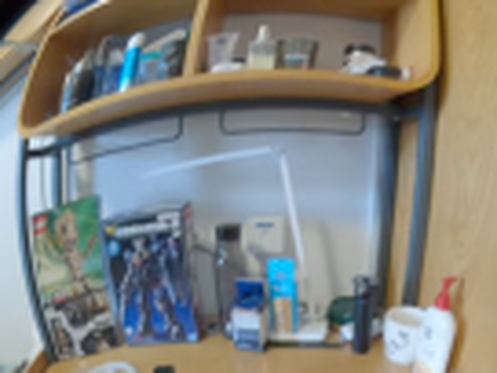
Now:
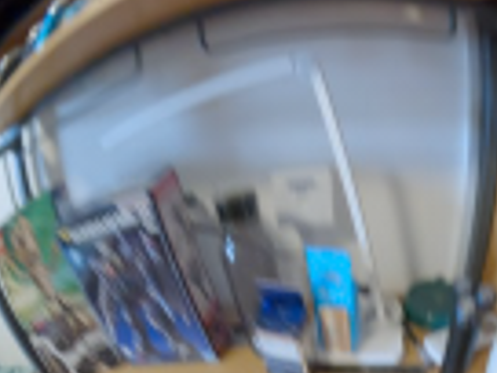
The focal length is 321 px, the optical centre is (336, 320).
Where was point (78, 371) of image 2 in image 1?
[82, 345]
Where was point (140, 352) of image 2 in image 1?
[139, 331]
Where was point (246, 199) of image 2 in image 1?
[234, 227]
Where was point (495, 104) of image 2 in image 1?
[391, 174]
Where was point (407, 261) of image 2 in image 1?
[330, 283]
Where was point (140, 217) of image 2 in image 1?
[171, 226]
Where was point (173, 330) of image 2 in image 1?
[172, 313]
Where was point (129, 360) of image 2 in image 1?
[128, 339]
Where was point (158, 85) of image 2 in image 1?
[178, 145]
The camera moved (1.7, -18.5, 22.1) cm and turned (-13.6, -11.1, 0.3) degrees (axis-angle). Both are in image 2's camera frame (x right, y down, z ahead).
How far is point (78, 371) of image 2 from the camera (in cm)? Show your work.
In image 1: (82, 345)
Lens distortion: too large to triangulate
Estimated depth ≈ 45.8 cm
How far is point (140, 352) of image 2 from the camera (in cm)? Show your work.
In image 1: (139, 331)
Lens distortion: too large to triangulate
Estimated depth ≈ 47.2 cm
